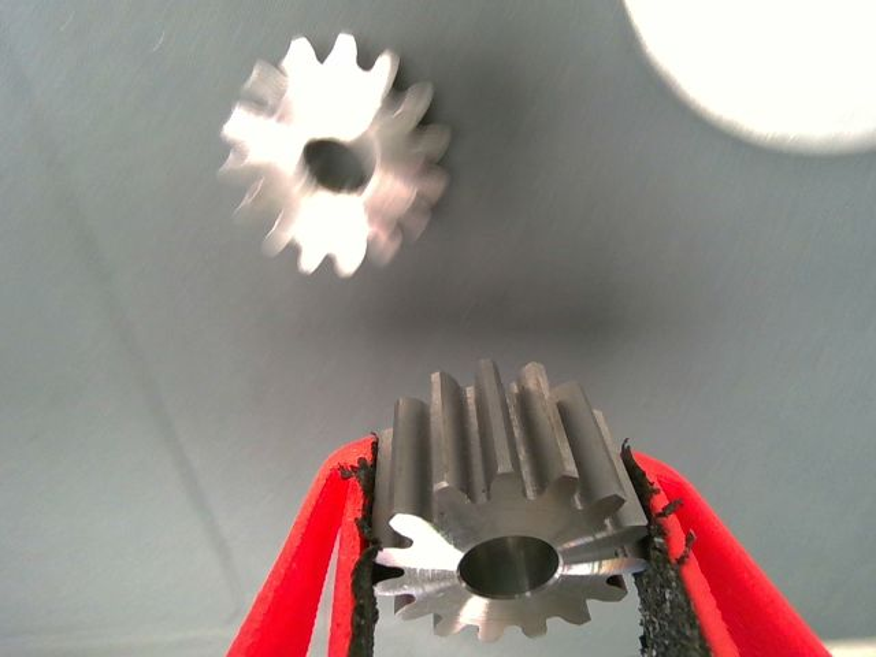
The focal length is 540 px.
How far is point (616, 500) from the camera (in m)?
0.075
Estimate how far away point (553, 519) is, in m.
0.076
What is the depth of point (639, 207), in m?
0.160
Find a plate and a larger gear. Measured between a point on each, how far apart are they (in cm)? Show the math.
Plate: pixel (765, 69), depth ≈ 13.8 cm
Larger gear: pixel (336, 155), depth ≈ 12.4 cm
Gap in the image plane ≈ 11.3 cm
Depth gap = 13.8 - 12.4 = 1.4 cm
Straight-line distance = sqrt(gap in the image plane^2 + depth gap^2) = sqrt(11.3^2 + 1.4^2) = 11.4 cm
